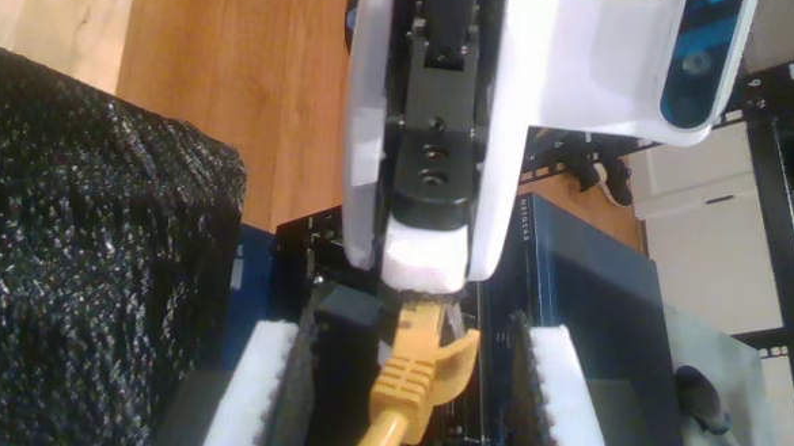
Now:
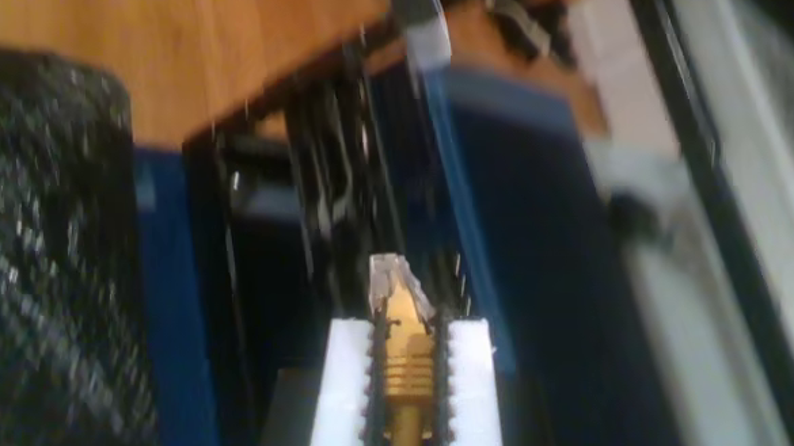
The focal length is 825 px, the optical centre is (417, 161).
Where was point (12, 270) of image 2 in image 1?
[110, 336]
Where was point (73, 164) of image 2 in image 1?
[186, 239]
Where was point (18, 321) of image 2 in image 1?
[103, 388]
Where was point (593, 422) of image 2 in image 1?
out of view
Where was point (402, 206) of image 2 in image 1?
[490, 352]
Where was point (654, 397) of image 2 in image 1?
out of view
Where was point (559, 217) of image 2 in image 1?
[635, 392]
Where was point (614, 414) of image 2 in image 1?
out of view
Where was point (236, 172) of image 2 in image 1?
[323, 270]
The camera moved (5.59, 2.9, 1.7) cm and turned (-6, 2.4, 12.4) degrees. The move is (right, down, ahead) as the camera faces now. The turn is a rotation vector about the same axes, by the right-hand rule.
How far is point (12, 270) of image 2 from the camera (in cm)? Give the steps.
In image 1: (110, 336)
Lens distortion: small
With the camera's turn undone = (110, 336) rotated by (6, -2.4, -12.4) degrees = (113, 315)
Parallax in x = 113 - 12 = 101 px
Pixels from centre = 113 - 417 = -304 px
Depth = (focal length * move right - pixels from centre * move ahead) / parallax = (825 * 5.59 - (-304) * 1.7) / 101 = (4611.75 - (-516.8)) / 101 = 5128.55 / 101 = 50.8 cm
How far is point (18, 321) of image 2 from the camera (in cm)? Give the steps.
In image 1: (103, 388)
Lens distortion: small
With the camera's turn undone = (103, 388) rotated by (6, -2.4, -12.4) degrees = (119, 365)
Parallax in x = 119 - 18 = 101 px
Pixels from centre = 119 - 417 = -298 px
Depth = (focal length * move right - pixels from centre * move ahead) / parallax = (825 * 5.59 - (-298) * 1.7) / 101 = (4611.75 - (-506.6)) / 101 = 5118.35 / 101 = 50.7 cm
